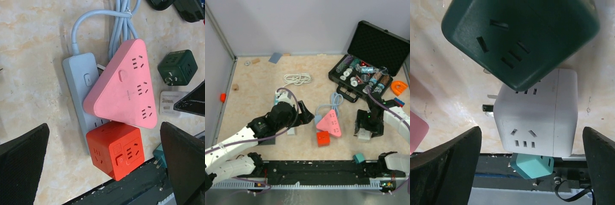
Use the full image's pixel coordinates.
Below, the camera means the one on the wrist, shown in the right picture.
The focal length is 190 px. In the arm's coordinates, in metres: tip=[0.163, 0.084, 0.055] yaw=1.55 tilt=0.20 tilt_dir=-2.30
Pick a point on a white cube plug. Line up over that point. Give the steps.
White cube plug: at (535, 113)
Where the gripper would land: (532, 129)
Error right in the image ~ 0.003 m
Error up in the image ~ 0.031 m
Image right, in the arm's axes = (cos(yaw), sin(yaw)) = (cos(1.55), sin(1.55)) = (0.021, 1.000)
Image up, in the arm's axes = (-sin(yaw), cos(yaw)) = (-1.000, 0.021)
Move = error right * image right + error up * image up = 0.003 * (0.021, 1.000) + 0.031 * (-1.000, 0.021) = (-0.031, 0.004) m
Target = tip + move = (0.163, 0.084) + (-0.031, 0.004) = (0.132, 0.088) m
Distance to move = sqrt((-0.031)**2 + 0.004**2) = 0.031 m
Lined up to begin with (within 0.02 m)? 0.031 >= 0.02, so no
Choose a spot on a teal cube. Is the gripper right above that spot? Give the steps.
Teal cube: at (531, 166)
Where the gripper would land: (532, 129)
Error right in the image ~ -0.006 m
Error up in the image ~ -0.101 m
Image right, in the arm's axes = (cos(yaw), sin(yaw)) = (cos(1.55), sin(1.55)) = (0.021, 1.000)
Image up, in the arm's axes = (-sin(yaw), cos(yaw)) = (-1.000, 0.021)
Move = error right * image right + error up * image up = -0.006 * (0.021, 1.000) + (-0.101) * (-1.000, 0.021) = (0.101, -0.008) m
Target = tip + move = (0.163, 0.084) + (0.101, -0.008) = (0.264, 0.076) m
Distance to move = sqrt(0.101**2 + (-0.008)**2) = 0.101 m
Lined up (within 0.02 m)? 0.101 >= 0.02, so no
